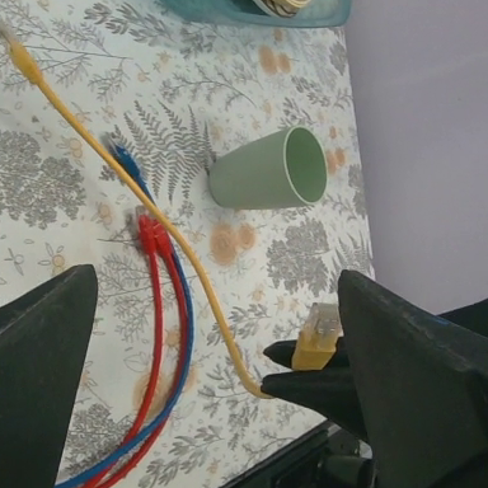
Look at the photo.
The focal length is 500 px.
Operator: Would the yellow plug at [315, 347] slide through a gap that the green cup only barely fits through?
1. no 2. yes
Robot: 2
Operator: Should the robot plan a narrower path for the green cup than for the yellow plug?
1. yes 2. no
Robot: 2
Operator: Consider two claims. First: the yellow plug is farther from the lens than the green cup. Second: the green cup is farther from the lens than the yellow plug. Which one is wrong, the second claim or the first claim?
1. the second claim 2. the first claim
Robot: 2
